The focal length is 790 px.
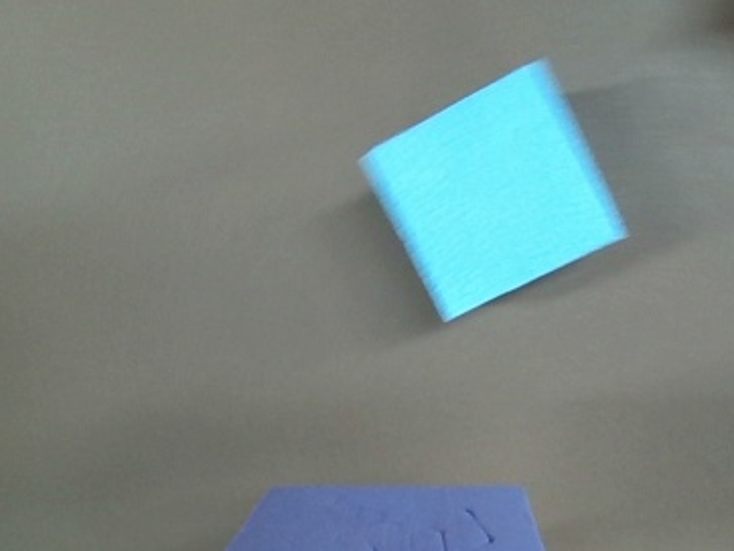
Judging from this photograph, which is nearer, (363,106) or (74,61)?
(363,106)

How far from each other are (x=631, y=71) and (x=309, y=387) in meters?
0.172

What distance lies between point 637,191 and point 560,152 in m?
0.067

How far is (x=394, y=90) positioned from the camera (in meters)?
0.306

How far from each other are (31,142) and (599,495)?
270 mm

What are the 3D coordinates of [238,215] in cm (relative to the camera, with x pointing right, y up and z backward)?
(-5.0, 2.3, -31.9)

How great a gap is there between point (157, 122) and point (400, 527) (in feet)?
0.743

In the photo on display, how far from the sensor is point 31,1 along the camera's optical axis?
1.099 feet

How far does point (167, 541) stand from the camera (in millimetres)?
332

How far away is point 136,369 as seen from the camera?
331 millimetres

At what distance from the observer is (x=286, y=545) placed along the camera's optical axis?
0.141 metres

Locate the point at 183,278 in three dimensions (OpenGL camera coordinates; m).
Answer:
(-0.073, -0.002, -0.325)

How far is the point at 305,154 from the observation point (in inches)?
12.31

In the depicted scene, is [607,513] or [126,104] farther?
[126,104]

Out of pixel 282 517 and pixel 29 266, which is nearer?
pixel 282 517

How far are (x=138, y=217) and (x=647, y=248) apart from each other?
0.201m

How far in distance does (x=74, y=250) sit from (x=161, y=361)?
0.191 ft

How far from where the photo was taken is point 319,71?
311 millimetres

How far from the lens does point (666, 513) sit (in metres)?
0.290

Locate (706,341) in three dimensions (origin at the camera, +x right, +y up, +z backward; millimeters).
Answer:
(128, -25, -286)

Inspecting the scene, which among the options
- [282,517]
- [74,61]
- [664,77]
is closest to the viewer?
[282,517]

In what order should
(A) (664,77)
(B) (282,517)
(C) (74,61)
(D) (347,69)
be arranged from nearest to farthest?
(B) (282,517), (A) (664,77), (D) (347,69), (C) (74,61)

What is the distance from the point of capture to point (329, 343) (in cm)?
31.2
